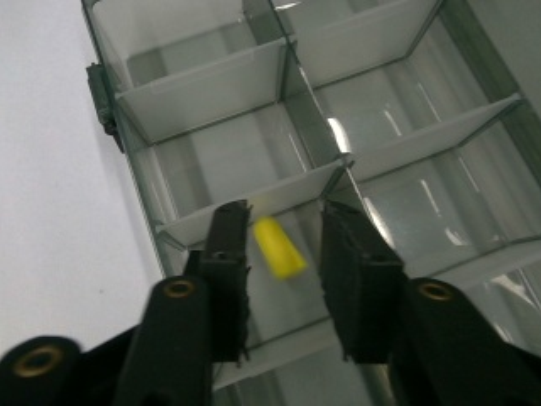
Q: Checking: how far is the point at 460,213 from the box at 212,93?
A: 112 millimetres
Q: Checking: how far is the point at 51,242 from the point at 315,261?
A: 110 millimetres
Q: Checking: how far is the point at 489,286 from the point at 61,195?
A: 180 millimetres
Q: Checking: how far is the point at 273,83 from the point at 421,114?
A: 69 millimetres
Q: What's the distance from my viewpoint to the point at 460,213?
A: 157 millimetres
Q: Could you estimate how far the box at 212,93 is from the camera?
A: 139 millimetres
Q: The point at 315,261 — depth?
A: 150 millimetres
